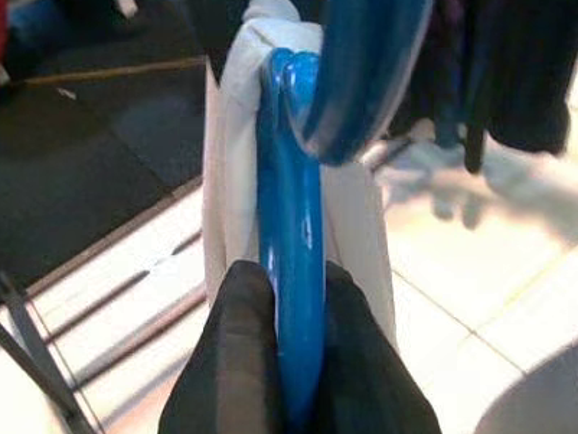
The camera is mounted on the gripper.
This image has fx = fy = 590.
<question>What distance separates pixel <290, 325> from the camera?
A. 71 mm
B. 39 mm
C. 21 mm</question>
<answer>A. 71 mm</answer>
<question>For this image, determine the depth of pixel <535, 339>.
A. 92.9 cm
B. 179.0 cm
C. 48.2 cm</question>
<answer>A. 92.9 cm</answer>
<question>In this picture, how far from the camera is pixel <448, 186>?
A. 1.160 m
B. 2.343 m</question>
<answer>A. 1.160 m</answer>
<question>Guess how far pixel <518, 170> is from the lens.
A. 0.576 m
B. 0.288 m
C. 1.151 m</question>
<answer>C. 1.151 m</answer>
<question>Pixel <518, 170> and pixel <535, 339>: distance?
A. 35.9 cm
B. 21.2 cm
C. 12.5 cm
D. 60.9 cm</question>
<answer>A. 35.9 cm</answer>
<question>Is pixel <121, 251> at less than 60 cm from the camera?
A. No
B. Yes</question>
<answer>A. No</answer>
